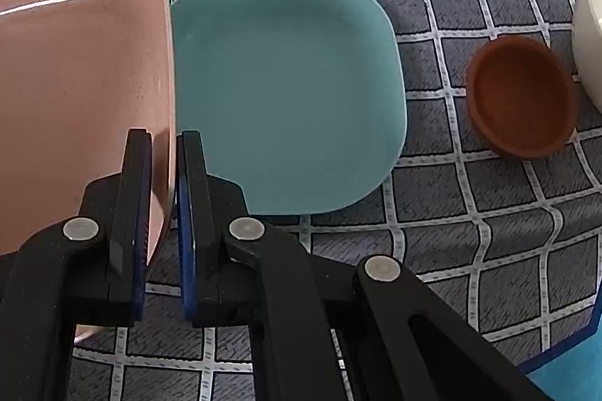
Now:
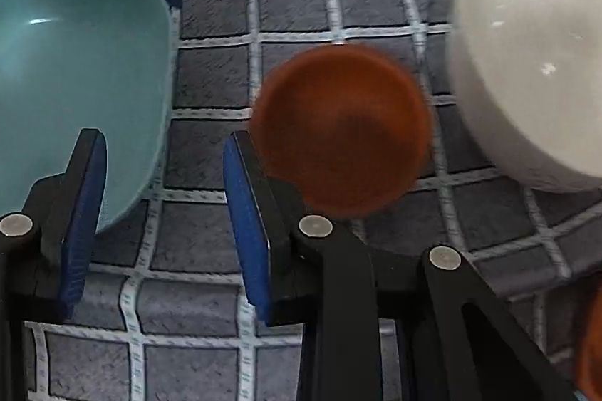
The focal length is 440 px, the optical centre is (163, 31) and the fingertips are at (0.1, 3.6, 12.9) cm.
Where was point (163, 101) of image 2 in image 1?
[400, 86]
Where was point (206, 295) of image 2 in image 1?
[456, 230]
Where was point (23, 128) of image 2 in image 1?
[252, 114]
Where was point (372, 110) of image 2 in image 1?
[538, 86]
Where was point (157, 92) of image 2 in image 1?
[391, 78]
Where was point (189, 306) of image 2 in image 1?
[448, 240]
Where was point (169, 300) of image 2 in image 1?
[432, 238]
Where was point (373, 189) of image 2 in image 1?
[540, 144]
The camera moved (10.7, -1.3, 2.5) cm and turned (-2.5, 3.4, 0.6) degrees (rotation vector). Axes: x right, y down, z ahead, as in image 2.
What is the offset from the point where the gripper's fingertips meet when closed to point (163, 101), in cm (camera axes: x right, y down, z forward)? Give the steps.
Match in image 1: (400, 86)
Lens distortion: too large to triangulate
Estimated depth ~ 17.9 cm
Right of the camera = (x - centre x) * depth / focal length = (163 - 163) * 17.9 / 440 = 0.0 cm
Down from the camera = (y - centre y) * depth / focal length = (101 - 31) * 17.9 / 440 = 2.8 cm
From the fingertips = (right, down, depth) - fingertips = (0.0, 2.8, 17.9) - (0.1, 3.6, 12.9) = (-0.1, -0.8, 5.0) cm
Would the fingertips close on that exact spot? no
